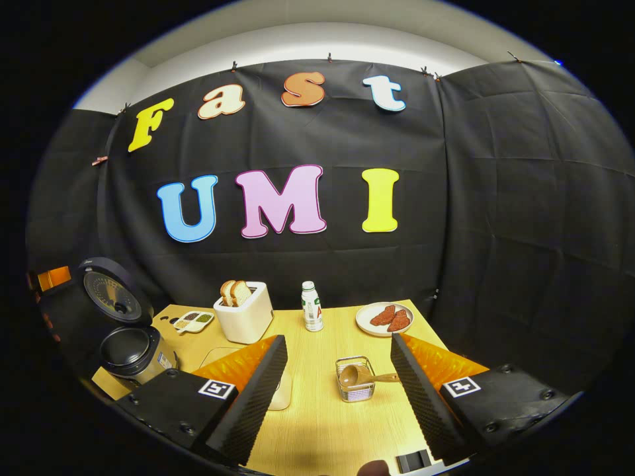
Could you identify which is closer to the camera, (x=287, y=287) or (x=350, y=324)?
(x=350, y=324)

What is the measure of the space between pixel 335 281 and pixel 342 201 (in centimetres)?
39.7

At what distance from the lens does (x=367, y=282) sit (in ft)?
3.099

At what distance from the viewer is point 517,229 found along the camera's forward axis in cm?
58.0

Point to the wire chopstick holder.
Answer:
(356,381)

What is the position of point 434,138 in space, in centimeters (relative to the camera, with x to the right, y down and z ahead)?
(58.5, -59.0, 85.9)

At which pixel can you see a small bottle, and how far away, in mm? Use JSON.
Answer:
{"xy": [311, 306], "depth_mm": 643}

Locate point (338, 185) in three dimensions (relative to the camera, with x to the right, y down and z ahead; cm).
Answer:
(8.7, -25.2, 86.9)

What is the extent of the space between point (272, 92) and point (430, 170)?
0.888 m

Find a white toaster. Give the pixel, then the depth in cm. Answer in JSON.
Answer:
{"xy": [243, 317], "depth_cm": 57.6}

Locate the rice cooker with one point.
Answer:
[128, 353]

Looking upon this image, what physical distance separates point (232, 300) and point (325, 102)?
1002 mm

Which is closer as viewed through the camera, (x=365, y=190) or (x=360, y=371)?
(x=360, y=371)

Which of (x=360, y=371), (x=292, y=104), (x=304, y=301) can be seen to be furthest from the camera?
(x=292, y=104)

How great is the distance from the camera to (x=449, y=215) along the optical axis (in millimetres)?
903

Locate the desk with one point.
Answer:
(325, 410)

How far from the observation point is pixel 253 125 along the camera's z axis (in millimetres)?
799

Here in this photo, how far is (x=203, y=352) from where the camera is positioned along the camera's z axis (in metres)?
0.529

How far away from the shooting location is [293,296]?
93.5cm

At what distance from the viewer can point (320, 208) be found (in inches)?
34.65

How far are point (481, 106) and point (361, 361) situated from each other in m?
1.343

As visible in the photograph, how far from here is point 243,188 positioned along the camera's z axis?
33.25 inches
